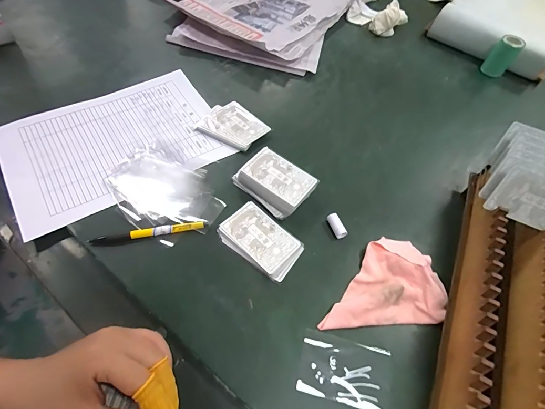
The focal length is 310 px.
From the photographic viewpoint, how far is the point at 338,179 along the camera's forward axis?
441mm

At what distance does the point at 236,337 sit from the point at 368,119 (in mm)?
397

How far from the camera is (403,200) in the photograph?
1.474 feet

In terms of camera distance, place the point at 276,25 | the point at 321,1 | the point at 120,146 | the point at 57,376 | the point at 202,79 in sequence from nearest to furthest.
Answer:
the point at 57,376
the point at 120,146
the point at 202,79
the point at 276,25
the point at 321,1

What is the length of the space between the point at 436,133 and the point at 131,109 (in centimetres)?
48.8

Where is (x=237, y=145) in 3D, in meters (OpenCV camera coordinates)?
(-0.052, -0.085, 0.453)

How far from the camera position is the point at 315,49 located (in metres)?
0.608

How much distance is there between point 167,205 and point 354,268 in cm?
23.9

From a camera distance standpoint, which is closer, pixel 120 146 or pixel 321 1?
pixel 120 146

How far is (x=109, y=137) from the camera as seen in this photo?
0.431m

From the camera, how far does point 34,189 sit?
37.7 centimetres

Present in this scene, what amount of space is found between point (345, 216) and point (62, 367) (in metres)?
0.331

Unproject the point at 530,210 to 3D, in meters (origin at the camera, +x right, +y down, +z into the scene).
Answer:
(0.276, 0.007, 0.351)

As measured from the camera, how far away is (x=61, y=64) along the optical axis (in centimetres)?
53.0

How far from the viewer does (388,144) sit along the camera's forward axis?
0.499 meters

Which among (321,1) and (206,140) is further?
(321,1)

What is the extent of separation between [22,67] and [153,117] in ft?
0.902

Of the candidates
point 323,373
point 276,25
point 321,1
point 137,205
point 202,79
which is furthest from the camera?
point 321,1

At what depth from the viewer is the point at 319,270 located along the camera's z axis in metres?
0.365

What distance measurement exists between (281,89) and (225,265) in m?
0.342

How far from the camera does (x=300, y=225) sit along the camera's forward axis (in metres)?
0.393

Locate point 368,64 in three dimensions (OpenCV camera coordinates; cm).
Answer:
(18.3, -26.8, 61.0)

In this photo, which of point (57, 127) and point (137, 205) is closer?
point (137, 205)
